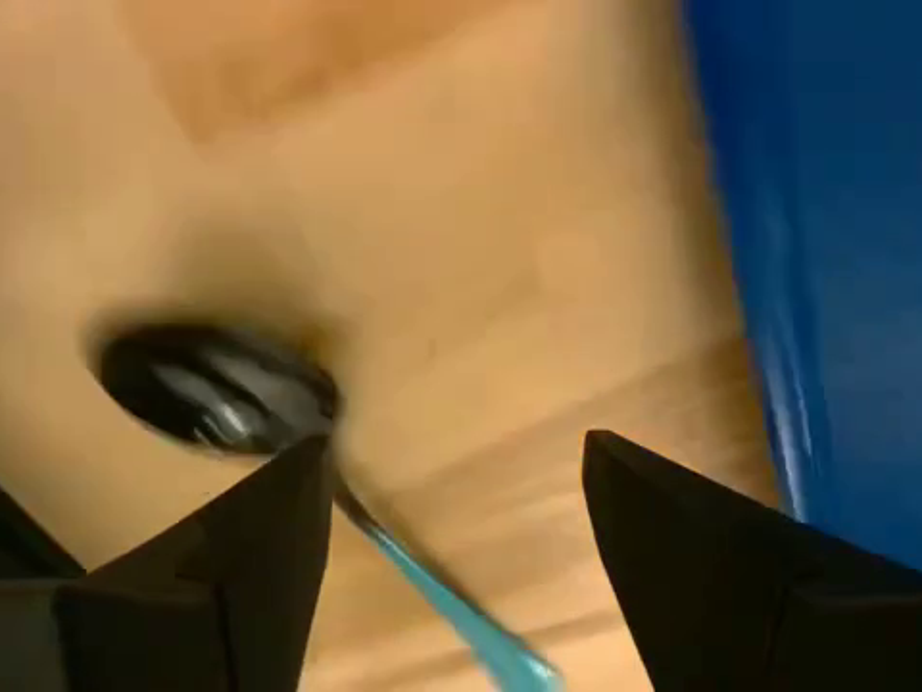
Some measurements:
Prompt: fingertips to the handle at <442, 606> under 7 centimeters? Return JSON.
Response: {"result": false}

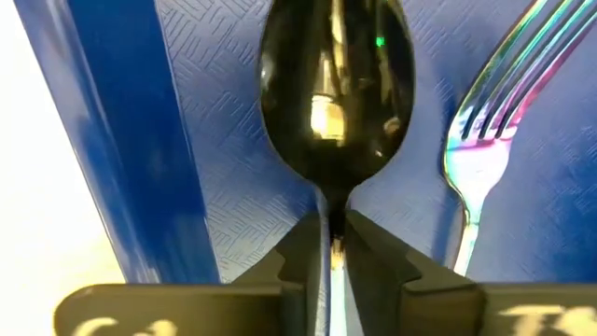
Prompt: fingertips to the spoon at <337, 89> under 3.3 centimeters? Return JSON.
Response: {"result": false}

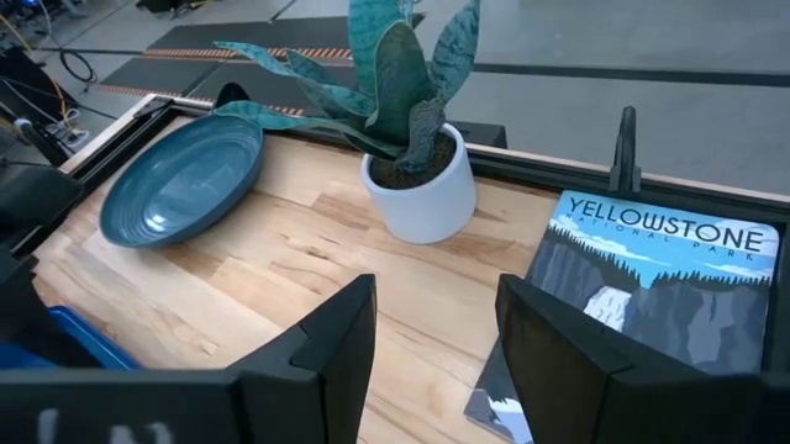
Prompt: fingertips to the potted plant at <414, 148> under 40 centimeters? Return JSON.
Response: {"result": true}

